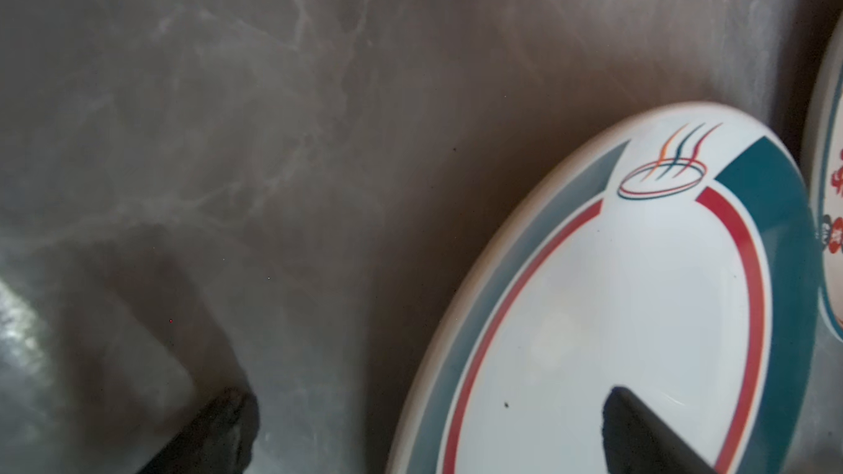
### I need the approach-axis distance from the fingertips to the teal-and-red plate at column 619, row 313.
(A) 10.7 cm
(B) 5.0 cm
B

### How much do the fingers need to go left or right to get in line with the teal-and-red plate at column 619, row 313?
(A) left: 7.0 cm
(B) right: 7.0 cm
B

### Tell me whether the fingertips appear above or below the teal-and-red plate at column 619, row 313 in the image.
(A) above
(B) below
B

